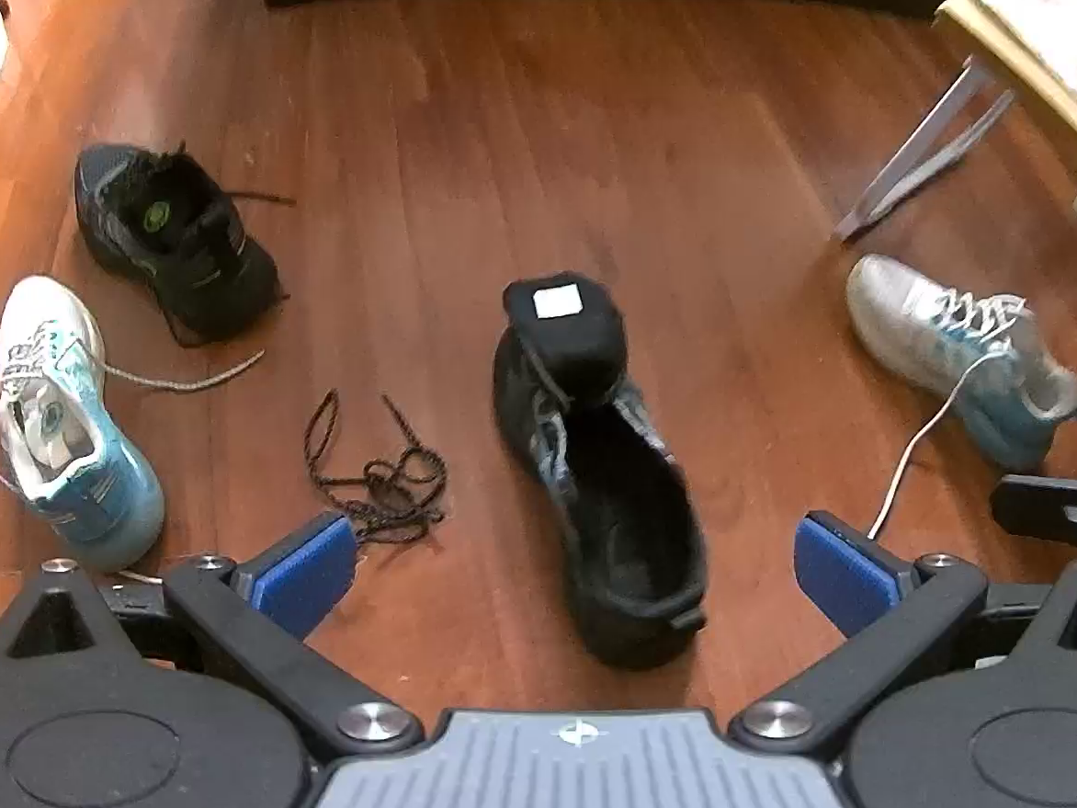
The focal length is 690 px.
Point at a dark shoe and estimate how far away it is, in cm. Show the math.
Pixel: (570, 415)
Edges: (526, 281), (669, 658)
Size in pixels = √((669 − 526)² + (658 − 281)²) = 403 px
Actual size ≈ 28.8 cm
Distance from the camera = focal length × actual size ÷ size in pixels = 690 × 28.8 ÷ 403 = 49.3 cm
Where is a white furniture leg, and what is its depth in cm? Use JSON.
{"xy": [906, 162], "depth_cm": 56.2}
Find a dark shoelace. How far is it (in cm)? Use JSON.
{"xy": [406, 489], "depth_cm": 49.3}
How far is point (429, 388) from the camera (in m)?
0.536
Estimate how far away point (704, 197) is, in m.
0.685
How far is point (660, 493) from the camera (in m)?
0.448
